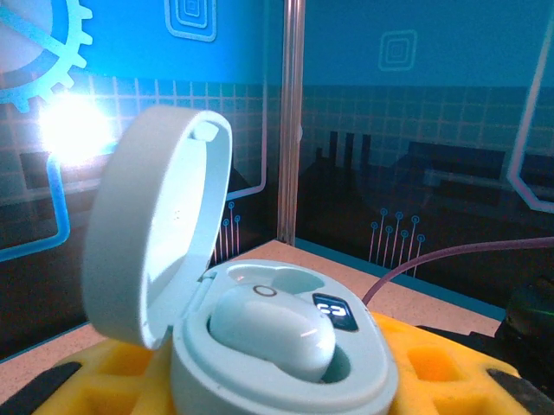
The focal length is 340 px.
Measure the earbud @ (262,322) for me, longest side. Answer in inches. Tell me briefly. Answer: Maybe 0.8 inches.
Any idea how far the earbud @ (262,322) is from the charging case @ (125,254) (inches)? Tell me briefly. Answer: I get 0.9 inches.
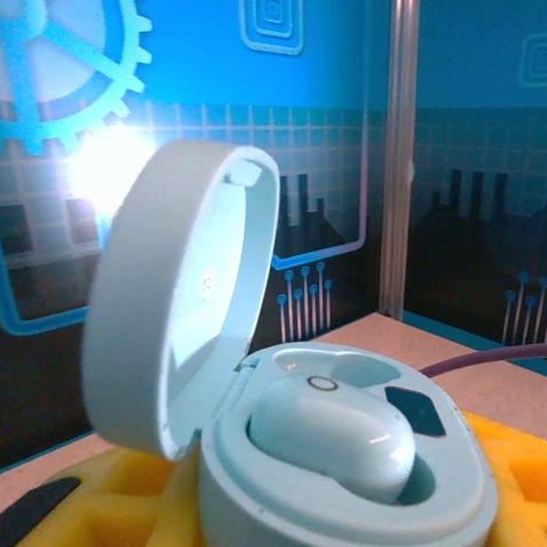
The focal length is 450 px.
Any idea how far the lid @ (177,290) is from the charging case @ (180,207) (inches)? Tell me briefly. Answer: I get 0.3 inches.
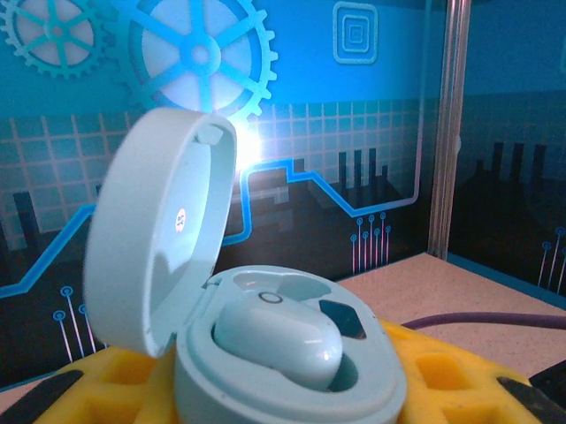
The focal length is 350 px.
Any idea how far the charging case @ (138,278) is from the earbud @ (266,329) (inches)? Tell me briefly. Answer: I get 0.8 inches.
